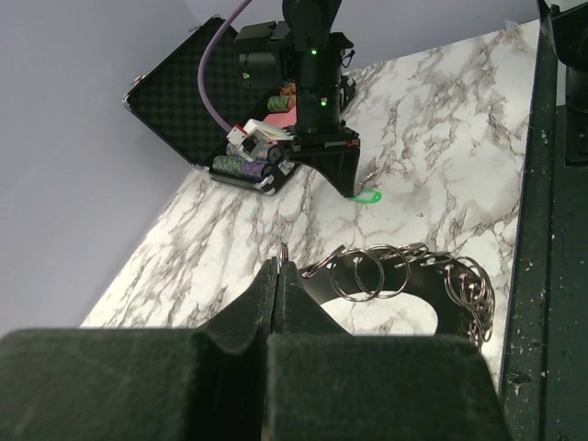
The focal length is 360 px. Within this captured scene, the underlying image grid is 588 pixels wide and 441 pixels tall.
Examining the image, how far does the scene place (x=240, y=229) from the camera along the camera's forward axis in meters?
0.63

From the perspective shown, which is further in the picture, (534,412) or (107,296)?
(107,296)

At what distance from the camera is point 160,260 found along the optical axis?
69.7cm

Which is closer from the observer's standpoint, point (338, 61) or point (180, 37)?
point (338, 61)

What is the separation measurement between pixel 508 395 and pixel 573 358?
6.1 cm

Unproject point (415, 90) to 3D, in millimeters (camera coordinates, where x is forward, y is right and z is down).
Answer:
(631, 210, -237)

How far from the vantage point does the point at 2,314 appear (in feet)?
2.00

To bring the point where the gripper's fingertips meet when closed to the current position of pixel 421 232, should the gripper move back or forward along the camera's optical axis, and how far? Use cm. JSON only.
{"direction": "forward", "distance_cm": 29.0}

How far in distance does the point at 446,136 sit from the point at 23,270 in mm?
743

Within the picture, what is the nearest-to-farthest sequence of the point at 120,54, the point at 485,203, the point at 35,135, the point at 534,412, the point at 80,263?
the point at 534,412, the point at 485,203, the point at 35,135, the point at 80,263, the point at 120,54

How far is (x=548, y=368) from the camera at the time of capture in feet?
0.97

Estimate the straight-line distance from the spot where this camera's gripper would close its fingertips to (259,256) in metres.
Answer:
0.41

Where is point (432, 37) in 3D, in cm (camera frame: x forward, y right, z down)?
(71.7, 27.3, -37.7)

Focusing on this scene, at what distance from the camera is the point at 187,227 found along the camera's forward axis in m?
0.72

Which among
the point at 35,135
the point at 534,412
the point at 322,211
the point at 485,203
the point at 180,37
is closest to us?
the point at 534,412

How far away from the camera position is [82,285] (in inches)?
27.93

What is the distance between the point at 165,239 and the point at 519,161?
63.0cm

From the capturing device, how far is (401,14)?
707 mm

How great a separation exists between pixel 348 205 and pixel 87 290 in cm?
55.5

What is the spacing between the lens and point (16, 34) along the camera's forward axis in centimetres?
61.7

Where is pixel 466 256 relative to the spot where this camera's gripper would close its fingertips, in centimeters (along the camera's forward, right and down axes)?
(24.2, 19.2, 1.6)

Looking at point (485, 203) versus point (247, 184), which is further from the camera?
point (247, 184)

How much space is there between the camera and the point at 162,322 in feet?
1.89

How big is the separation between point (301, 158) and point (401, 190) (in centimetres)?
14.7

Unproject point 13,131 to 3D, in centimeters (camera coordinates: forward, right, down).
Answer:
(61.8, -49.2, -16.2)

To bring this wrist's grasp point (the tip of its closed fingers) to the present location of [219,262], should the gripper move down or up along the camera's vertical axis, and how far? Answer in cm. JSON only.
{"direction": "down", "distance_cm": 4.4}

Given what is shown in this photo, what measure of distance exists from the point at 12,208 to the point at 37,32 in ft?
1.05
